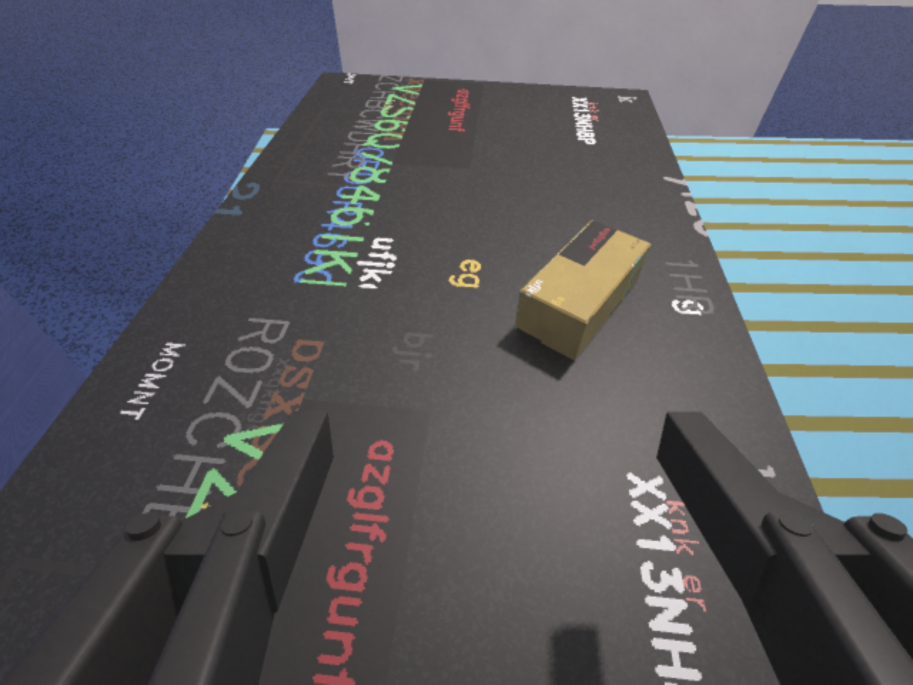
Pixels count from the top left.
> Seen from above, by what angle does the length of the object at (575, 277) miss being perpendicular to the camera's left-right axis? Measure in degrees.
36
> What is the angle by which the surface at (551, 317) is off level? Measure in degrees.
90
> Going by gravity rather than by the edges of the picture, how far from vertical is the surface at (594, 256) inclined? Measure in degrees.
90
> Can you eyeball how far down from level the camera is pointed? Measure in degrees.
48
